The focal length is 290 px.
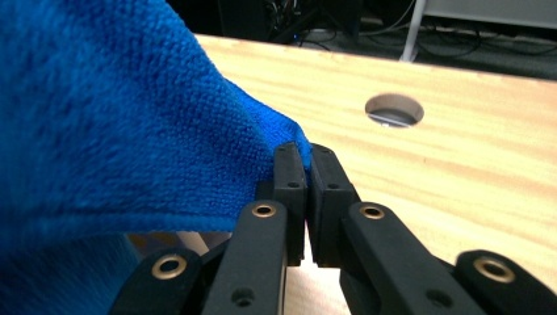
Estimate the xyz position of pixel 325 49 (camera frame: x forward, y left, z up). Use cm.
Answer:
(164.0, -27.1, 62.2)

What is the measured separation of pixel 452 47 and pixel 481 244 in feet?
5.531

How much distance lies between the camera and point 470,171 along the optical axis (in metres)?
0.203

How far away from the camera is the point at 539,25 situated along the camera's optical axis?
3.650 ft

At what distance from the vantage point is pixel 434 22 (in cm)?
162.4

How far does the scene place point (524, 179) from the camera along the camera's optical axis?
194mm

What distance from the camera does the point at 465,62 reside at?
1403 millimetres

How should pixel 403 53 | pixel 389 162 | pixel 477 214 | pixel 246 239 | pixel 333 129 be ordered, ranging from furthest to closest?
pixel 403 53
pixel 333 129
pixel 389 162
pixel 477 214
pixel 246 239

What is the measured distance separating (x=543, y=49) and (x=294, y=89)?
1.769 meters

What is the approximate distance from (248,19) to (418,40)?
95.6 cm

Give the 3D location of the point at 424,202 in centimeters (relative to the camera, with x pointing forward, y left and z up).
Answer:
(19.0, -9.8, -3.0)

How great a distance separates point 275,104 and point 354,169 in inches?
4.26

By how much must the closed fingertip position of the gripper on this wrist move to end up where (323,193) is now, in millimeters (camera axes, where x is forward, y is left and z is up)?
(-35, -4, -3)

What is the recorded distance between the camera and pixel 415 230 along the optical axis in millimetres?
177

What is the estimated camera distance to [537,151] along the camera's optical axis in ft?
0.687

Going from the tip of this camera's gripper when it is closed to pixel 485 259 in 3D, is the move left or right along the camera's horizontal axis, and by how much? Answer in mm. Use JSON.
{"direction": "right", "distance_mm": 32}

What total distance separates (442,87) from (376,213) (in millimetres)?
254

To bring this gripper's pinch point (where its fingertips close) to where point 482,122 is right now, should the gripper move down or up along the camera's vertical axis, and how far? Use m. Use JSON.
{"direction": "up", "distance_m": 0.035}

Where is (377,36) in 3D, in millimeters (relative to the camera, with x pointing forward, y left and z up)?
(1676, -588, 716)

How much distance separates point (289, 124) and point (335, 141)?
0.097 metres

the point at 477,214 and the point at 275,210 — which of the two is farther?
the point at 477,214

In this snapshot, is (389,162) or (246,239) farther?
(389,162)

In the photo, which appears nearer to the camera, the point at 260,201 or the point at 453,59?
the point at 260,201

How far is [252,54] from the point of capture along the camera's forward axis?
357 millimetres

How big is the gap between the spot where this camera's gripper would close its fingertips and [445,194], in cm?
13.3

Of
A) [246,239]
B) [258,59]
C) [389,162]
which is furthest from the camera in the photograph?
[258,59]

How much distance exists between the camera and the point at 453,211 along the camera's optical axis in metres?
0.183
